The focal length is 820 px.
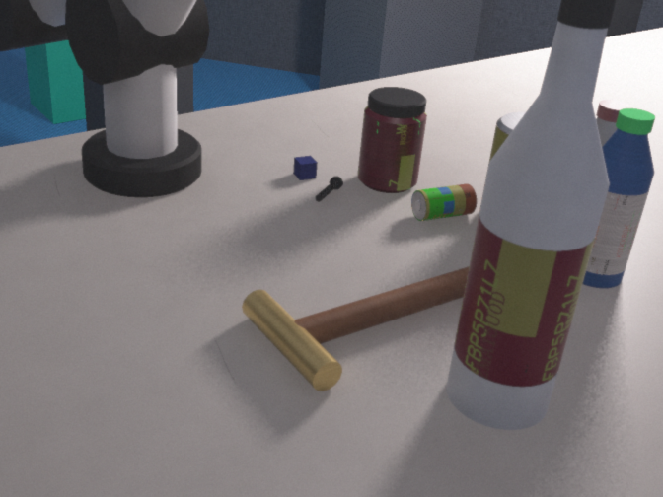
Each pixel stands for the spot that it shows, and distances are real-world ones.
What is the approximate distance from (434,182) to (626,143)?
27.2 centimetres

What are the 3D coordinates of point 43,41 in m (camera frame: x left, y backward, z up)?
(0.329, -0.920, 0.236)

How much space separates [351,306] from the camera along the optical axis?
2.220 ft

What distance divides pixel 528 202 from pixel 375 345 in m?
0.212

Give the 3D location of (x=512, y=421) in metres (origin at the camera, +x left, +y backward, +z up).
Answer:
(-0.130, -0.596, -0.124)

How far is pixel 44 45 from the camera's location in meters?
2.739

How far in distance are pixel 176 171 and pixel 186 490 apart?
0.429 m

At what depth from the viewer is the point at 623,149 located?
0.727m

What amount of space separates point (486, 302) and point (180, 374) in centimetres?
23.7

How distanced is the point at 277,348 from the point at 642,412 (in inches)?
11.04

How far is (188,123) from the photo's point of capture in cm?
106.4

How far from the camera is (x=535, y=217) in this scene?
516 mm

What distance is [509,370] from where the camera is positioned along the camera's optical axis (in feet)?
1.881

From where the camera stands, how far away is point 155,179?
86.1 cm

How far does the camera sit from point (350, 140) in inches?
41.53

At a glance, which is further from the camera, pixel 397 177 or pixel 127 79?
pixel 397 177

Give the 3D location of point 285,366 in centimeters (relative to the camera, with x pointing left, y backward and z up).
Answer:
(3.6, -64.1, -9.2)

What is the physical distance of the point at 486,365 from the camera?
57.9 centimetres

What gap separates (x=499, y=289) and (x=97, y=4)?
48.7 centimetres

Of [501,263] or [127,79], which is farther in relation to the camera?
[127,79]

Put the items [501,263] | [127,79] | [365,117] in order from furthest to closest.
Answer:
[365,117], [127,79], [501,263]

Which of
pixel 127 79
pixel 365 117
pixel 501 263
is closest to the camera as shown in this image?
pixel 501 263
